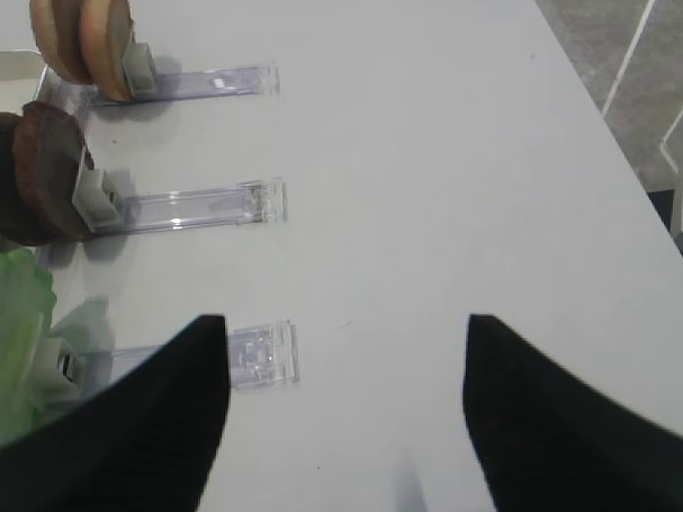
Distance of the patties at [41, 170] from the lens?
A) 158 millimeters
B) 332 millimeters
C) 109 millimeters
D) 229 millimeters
B
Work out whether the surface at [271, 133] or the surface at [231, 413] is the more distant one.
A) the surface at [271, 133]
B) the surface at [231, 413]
A
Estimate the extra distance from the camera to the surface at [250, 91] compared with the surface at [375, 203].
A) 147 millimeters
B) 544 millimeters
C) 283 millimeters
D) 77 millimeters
D
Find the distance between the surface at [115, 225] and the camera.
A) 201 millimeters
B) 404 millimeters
B
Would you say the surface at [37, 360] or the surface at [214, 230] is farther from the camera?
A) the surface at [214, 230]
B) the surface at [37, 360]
A
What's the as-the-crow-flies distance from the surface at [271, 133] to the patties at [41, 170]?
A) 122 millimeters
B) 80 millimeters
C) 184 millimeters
C
